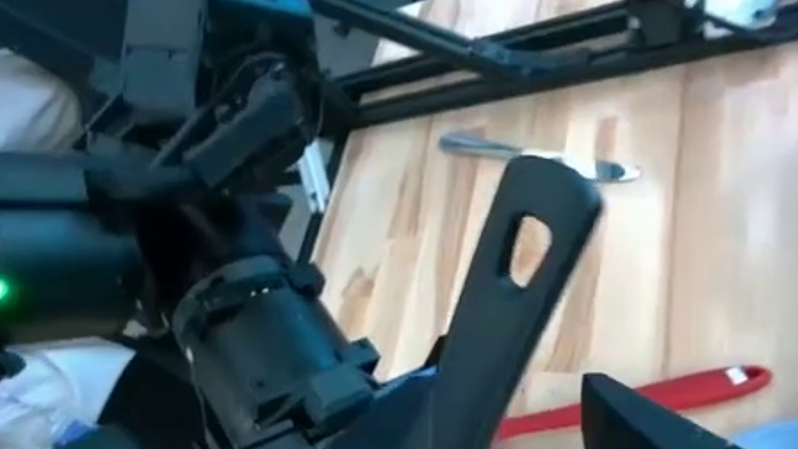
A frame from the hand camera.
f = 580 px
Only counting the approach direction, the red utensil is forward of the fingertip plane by 23.1 centimetres.
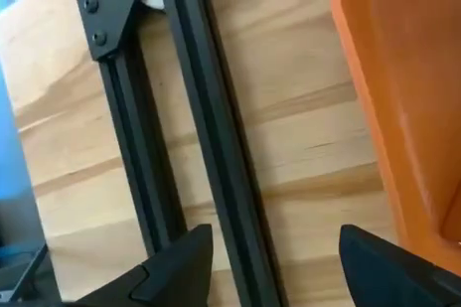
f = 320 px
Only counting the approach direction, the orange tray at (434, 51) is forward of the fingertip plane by 5.9 centimetres.
